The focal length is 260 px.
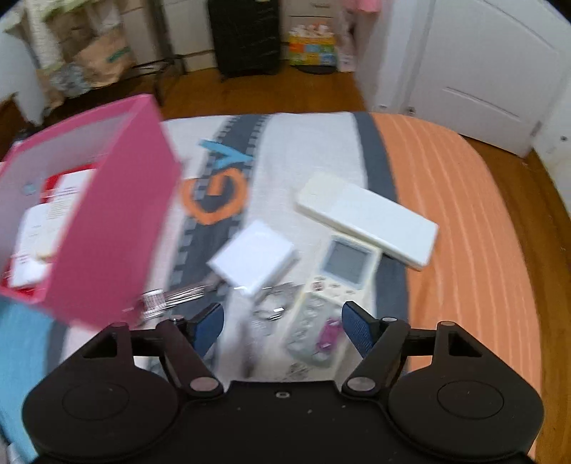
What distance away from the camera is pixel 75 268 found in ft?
0.44

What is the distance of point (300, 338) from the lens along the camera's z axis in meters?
0.20

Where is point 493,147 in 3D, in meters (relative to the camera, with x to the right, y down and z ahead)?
(1.126, -0.536, 1.012)

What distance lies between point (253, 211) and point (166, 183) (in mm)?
97

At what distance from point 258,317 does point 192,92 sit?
1415 millimetres

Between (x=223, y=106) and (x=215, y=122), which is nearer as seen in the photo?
(x=215, y=122)

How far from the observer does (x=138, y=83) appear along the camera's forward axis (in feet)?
4.35

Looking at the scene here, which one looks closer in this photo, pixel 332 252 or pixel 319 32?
pixel 332 252

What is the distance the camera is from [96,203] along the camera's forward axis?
0.15 meters

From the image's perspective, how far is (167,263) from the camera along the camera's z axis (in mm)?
234

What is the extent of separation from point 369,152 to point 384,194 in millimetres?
68

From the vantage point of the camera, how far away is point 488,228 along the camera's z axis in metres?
0.25

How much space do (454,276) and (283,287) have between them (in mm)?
163

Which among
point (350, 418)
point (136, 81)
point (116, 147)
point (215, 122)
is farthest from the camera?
point (136, 81)

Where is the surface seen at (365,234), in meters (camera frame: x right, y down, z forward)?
(0.074, -0.012, 0.231)

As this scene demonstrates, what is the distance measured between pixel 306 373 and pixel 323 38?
5.222ft

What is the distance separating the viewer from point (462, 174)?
28.7 cm

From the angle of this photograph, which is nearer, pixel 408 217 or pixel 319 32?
pixel 408 217

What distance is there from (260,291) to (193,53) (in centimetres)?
165.8

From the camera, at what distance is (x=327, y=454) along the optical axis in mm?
37

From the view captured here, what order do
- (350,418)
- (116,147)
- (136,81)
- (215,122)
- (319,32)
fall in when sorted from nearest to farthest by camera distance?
(350,418), (116,147), (215,122), (319,32), (136,81)

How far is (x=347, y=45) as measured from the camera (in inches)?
44.64

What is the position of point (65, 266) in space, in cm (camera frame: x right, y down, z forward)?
(-13.5, 1.1, 12.5)
